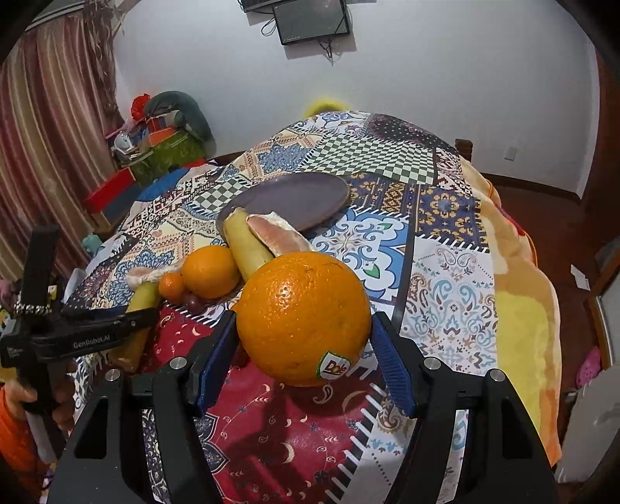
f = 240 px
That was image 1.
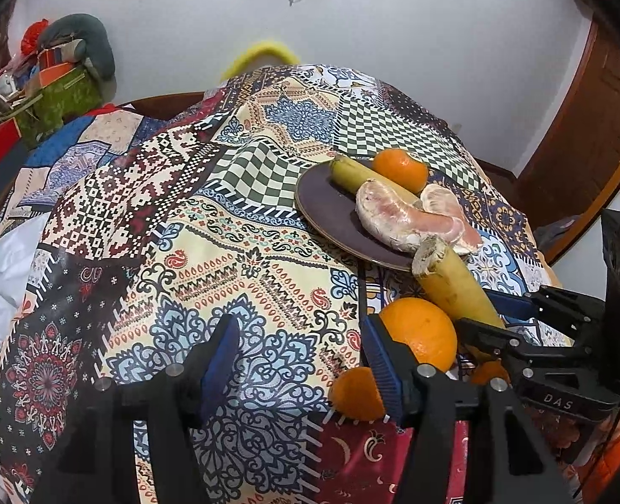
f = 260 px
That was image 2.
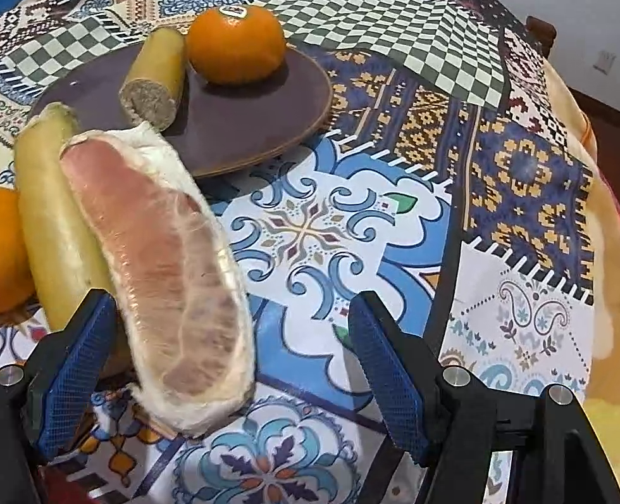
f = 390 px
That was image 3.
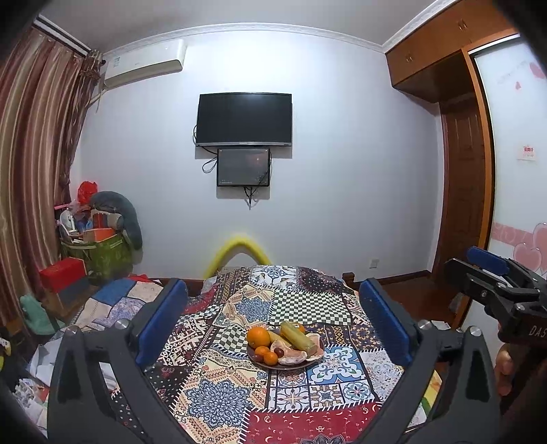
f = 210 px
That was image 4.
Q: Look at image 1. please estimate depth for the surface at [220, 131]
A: 151.8cm.
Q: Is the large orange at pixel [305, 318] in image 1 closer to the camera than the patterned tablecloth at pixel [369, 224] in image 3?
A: Yep.
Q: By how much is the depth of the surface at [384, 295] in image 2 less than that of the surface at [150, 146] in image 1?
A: 101.0cm.
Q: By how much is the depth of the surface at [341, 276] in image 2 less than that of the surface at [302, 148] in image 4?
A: 138.2cm.
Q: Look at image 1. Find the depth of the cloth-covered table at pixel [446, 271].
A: 21.2cm.
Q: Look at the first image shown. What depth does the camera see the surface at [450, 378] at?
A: 6.1cm.
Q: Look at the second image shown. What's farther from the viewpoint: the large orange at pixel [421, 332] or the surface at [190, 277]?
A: The surface at [190, 277].
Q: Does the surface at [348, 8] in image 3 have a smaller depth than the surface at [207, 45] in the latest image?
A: Yep.
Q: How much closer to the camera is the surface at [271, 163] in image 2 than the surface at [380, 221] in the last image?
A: 149.5cm.
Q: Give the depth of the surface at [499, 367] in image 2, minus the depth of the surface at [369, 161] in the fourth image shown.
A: -151.5cm.
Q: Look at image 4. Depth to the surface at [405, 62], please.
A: 122.0cm.
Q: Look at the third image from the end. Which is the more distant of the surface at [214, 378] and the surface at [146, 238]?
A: The surface at [146, 238].
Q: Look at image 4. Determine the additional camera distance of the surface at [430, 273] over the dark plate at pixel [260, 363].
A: 151.6cm.
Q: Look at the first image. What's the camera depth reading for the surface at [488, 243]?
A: 22.2cm.
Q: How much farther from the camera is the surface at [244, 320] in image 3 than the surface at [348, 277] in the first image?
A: 3.2cm.
